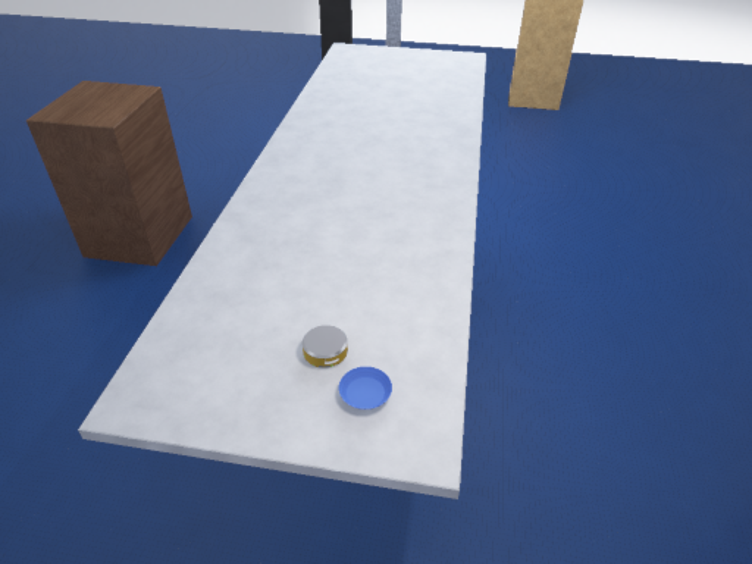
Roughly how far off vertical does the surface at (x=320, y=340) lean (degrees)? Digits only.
90
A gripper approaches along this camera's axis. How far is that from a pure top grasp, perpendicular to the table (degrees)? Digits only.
49
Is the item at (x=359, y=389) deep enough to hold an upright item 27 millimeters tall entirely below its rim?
nope
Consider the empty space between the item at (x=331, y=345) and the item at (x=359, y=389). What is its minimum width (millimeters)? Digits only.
35
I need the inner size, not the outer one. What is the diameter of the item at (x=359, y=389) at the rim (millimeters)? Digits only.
92
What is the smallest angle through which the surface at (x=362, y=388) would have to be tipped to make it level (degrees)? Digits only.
0
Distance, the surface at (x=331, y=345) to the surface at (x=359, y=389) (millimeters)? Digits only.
99
